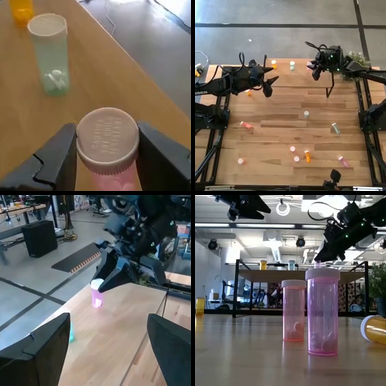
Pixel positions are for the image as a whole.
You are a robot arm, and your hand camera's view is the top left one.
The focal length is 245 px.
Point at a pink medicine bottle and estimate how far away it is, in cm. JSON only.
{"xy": [107, 153], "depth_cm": 9.1}
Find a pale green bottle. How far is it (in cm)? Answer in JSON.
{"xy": [49, 54], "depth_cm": 17.0}
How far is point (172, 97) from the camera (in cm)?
145.2
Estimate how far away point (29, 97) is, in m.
0.203
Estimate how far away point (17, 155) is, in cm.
16.9
